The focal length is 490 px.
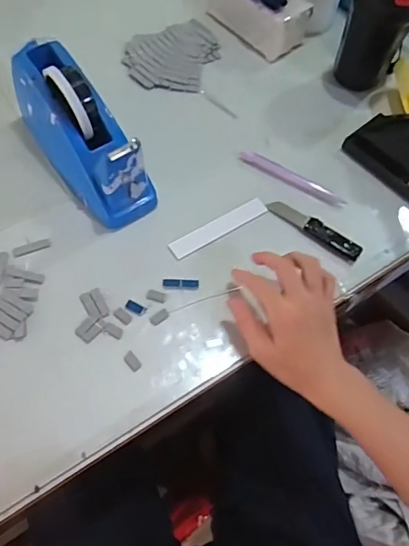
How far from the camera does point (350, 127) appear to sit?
0.644 meters

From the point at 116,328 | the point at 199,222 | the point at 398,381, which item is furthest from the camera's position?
the point at 398,381

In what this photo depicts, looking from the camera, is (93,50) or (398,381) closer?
(93,50)

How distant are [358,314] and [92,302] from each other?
0.736 meters

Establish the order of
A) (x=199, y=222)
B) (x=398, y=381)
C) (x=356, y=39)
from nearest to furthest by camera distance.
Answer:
(x=199, y=222)
(x=356, y=39)
(x=398, y=381)

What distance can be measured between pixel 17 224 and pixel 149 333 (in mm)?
200

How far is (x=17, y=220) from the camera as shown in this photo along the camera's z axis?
55.0 cm

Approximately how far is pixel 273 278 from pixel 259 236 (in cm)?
9.1

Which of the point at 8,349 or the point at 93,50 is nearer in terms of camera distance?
the point at 8,349

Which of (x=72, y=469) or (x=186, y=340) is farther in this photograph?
(x=186, y=340)

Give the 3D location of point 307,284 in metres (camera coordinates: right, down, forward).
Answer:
(0.100, 0.011, 0.479)

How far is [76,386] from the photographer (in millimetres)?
477

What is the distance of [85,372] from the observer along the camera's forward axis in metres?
0.483

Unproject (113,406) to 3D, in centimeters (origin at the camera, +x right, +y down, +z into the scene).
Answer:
(-8.8, 12.9, 47.2)

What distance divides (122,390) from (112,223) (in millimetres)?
186

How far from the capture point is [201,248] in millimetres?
550

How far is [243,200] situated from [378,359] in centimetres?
57.7

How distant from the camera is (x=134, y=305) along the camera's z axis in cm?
51.2

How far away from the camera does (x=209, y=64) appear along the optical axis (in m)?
0.694

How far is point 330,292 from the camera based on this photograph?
1.601 feet

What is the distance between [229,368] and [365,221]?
0.244 m

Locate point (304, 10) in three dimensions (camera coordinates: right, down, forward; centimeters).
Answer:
(13.7, -36.1, 66.5)

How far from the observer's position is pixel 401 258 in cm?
57.0
